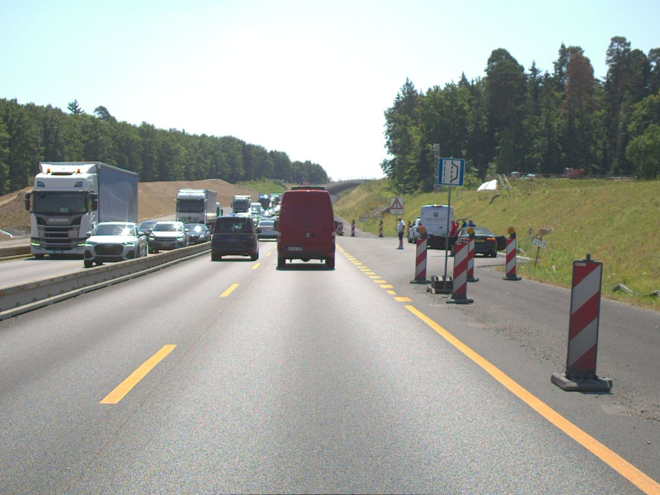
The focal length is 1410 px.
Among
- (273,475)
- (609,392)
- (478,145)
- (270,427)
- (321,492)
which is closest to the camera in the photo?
(321,492)

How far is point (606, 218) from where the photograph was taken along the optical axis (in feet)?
207

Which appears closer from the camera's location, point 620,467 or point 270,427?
point 620,467

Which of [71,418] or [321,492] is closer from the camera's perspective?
[321,492]

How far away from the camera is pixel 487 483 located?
855 centimetres

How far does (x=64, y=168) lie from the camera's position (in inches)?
2354

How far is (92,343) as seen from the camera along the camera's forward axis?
59.3ft

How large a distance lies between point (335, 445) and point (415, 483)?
1650mm

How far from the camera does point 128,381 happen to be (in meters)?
13.9

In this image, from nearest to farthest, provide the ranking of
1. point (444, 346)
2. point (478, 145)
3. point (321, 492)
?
point (321, 492), point (444, 346), point (478, 145)

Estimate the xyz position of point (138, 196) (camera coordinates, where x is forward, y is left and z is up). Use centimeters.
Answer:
(6896, 936, 248)

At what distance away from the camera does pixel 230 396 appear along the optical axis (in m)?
12.7

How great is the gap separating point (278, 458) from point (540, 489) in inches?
73.5

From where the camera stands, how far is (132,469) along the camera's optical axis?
29.4 feet

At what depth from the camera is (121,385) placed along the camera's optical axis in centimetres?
1351

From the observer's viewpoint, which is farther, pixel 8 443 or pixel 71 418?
pixel 71 418

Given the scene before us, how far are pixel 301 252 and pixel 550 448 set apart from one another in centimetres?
3659

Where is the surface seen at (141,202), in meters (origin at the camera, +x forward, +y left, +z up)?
(70.41, 9.38, 2.25)

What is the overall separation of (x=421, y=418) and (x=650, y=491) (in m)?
3.16

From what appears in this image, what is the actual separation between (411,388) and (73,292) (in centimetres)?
1543

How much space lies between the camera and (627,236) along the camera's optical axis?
171 feet

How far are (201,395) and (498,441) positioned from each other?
3.44m

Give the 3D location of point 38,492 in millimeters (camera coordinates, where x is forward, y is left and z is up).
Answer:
(8151, 1685, -1406)
